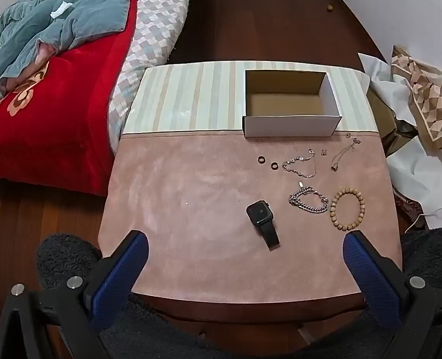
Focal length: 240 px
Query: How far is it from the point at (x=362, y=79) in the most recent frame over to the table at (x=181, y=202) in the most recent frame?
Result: 54.4 cm.
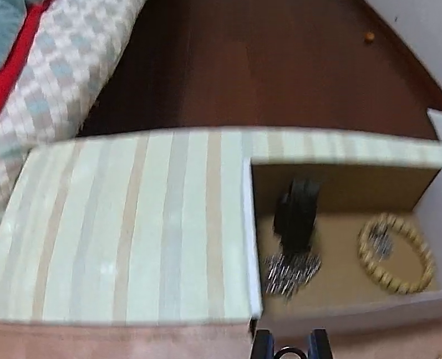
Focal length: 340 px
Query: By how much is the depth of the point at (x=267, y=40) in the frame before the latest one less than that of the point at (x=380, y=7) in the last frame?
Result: 35.2 cm.
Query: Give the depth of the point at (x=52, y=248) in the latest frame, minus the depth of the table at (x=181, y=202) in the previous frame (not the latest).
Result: -12.7 cm.
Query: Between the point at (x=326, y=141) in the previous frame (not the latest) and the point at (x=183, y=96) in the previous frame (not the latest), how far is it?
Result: 32.6 cm.
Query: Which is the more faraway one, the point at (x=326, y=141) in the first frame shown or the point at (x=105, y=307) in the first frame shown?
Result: The point at (x=326, y=141) in the first frame shown.
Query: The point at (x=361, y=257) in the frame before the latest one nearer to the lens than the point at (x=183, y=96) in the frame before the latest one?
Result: Yes.
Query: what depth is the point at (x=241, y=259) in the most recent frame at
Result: 27.7 cm.
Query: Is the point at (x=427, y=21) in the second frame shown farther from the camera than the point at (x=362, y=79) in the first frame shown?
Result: Yes.
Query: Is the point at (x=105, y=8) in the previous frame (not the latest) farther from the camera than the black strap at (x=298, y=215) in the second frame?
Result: Yes.
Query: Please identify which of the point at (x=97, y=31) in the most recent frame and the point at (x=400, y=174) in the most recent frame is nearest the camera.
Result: The point at (x=400, y=174) in the most recent frame.
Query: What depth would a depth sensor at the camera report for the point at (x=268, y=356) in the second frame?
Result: 9.5 cm.
